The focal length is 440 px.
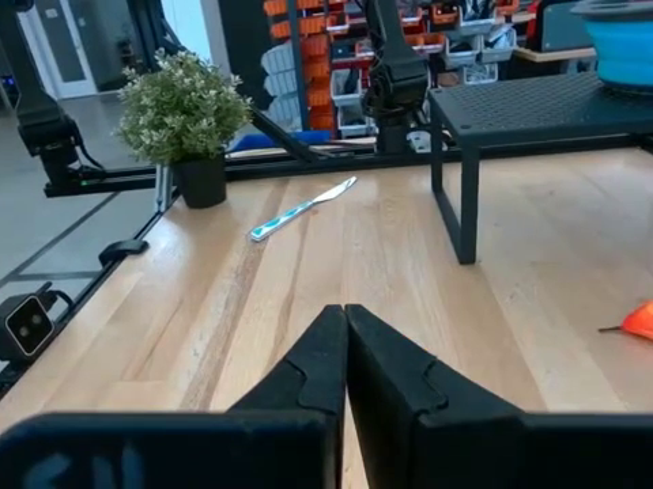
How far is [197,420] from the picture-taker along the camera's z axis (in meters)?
0.03

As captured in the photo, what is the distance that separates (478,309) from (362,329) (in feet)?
1.09

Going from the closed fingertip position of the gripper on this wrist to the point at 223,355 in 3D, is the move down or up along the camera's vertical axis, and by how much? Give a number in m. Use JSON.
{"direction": "down", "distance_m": 0.076}

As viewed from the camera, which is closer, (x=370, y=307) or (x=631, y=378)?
(x=631, y=378)

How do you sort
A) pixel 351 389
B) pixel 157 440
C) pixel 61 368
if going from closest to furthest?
pixel 157 440 < pixel 351 389 < pixel 61 368

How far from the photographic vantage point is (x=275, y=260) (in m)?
0.50

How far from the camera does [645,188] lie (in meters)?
0.57

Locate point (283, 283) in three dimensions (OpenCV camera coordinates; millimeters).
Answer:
(-46, 41, 458)

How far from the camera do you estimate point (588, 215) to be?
52.4cm

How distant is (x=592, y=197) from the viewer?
56.1cm

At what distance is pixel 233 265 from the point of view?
500 millimetres

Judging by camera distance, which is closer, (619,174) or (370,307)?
(370,307)

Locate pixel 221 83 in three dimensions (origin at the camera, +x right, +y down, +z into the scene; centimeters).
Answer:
(-14.6, -22.2, 59.5)

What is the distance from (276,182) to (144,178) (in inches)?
9.47

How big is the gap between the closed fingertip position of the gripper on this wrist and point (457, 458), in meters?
0.06

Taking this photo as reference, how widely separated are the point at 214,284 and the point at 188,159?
0.23 m

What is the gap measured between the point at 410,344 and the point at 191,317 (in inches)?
14.70

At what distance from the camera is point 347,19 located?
7.397ft

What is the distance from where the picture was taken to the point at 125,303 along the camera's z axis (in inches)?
17.82

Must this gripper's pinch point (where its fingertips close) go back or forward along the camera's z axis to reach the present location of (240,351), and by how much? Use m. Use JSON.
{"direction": "forward", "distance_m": 0.261}

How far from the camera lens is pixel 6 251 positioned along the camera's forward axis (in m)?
2.57

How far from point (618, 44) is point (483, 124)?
148 millimetres

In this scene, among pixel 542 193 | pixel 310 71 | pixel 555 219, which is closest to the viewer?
pixel 555 219

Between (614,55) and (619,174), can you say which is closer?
(614,55)

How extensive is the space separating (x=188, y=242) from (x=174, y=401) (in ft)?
0.90

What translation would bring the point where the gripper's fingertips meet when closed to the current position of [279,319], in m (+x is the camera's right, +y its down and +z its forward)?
(-0.048, 0.051, 0.296)

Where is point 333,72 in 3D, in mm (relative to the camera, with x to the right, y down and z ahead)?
(35, -927, 2371)
